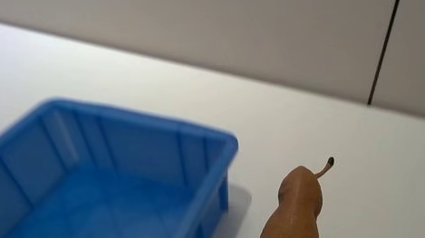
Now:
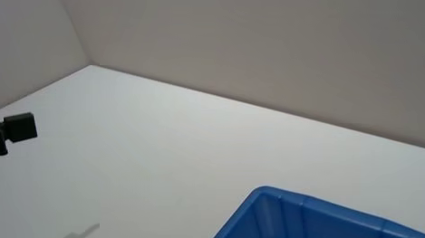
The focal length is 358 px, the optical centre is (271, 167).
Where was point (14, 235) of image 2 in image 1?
out of view
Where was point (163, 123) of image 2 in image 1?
out of view
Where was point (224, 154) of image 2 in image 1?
[29, 89]
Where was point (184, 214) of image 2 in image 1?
out of view
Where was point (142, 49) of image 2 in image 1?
out of view
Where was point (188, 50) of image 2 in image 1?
out of view
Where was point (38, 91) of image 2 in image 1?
out of view
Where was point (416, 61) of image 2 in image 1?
out of view
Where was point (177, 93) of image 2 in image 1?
out of view
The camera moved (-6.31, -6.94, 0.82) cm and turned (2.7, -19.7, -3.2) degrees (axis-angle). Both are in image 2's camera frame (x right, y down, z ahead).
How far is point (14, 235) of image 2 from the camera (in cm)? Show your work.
Same point in image 1: out of view, so can't triangulate
Estimated depth ≈ 45.9 cm
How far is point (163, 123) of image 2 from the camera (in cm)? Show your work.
Same point in image 1: out of view, so can't triangulate
Estimated depth ≈ 60.8 cm
